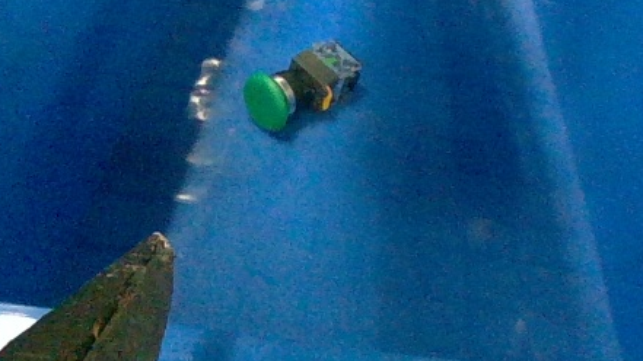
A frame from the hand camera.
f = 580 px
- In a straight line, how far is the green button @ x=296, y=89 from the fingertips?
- Approx. 28.1 centimeters
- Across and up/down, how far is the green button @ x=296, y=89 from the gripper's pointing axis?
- 5.5 centimeters left, then 9.7 centimeters down
